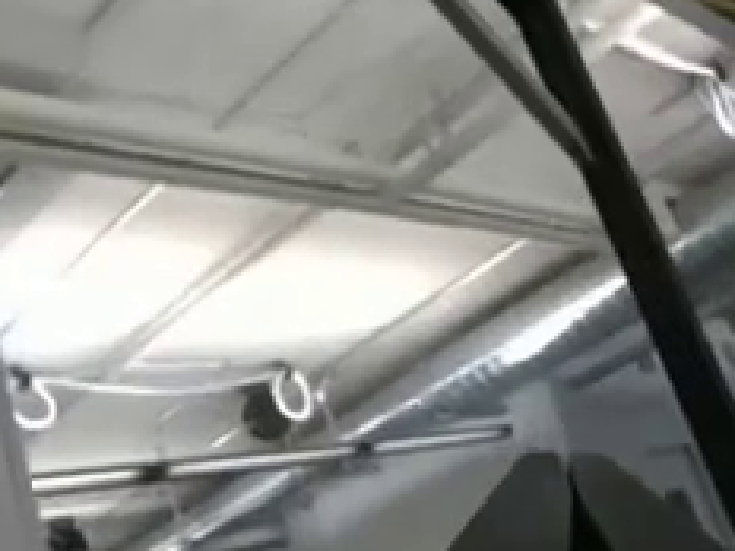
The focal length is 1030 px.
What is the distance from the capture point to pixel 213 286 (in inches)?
176.06

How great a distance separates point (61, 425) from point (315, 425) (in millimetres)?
1406

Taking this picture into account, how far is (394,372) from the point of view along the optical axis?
5.740 meters

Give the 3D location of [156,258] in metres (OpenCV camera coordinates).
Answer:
(-0.812, -0.064, 4.134)

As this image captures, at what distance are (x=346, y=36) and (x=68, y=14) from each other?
872 mm

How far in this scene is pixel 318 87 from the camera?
3.498 meters

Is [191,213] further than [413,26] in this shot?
Yes

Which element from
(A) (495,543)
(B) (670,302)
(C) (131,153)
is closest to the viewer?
(A) (495,543)

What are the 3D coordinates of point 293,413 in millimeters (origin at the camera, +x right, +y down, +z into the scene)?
(-393, 756, 5654)

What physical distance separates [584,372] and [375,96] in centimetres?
253.7

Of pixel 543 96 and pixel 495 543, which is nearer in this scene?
pixel 495 543

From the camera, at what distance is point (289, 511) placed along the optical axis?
228.94 inches

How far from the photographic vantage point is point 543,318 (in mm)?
5344

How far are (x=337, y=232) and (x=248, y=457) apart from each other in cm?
140.7

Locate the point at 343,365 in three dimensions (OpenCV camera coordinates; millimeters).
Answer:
(-121, 509, 5782)

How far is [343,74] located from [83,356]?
6.504ft

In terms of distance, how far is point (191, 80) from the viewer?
3267mm

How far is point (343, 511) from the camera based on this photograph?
18.806ft

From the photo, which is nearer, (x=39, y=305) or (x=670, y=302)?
(x=670, y=302)

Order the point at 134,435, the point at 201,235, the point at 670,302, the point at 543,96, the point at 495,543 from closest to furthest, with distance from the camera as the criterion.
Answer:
the point at 495,543
the point at 670,302
the point at 543,96
the point at 201,235
the point at 134,435

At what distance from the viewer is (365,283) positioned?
195.78 inches

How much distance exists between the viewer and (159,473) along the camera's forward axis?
4.615m

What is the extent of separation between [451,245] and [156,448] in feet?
6.075
